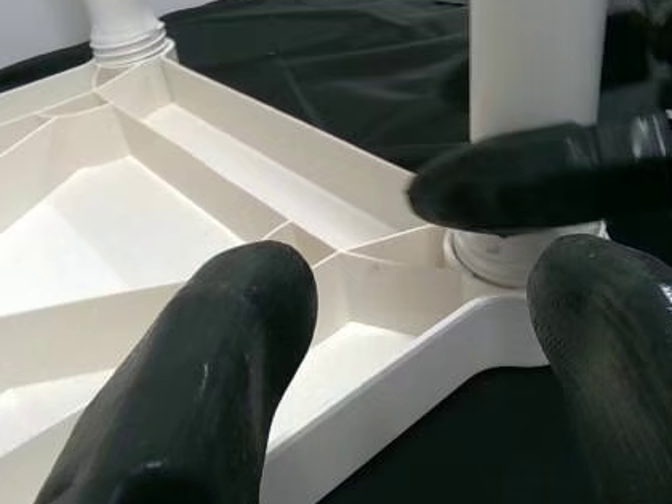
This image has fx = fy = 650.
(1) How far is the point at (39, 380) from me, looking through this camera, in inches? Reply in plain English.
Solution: From where the picture was taken, the point at (39, 380) is about 9.0 inches away.
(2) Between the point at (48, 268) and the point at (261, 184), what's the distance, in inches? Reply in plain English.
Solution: Measured point to point, the point at (48, 268) and the point at (261, 184) are 3.9 inches apart.
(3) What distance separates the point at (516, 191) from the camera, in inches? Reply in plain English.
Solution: The estimated depth of the point at (516, 191) from the camera is 6.6 inches.
